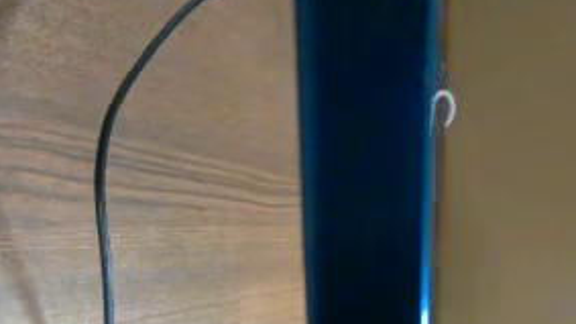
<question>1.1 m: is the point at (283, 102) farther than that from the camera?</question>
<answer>no</answer>
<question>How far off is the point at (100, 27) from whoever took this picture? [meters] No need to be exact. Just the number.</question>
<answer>0.37</answer>
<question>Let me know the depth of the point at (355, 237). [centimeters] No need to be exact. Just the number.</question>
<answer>6</answer>
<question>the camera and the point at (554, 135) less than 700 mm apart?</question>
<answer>no</answer>
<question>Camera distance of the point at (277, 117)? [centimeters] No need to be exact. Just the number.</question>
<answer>55</answer>
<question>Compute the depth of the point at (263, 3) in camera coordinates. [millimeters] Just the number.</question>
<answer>526</answer>
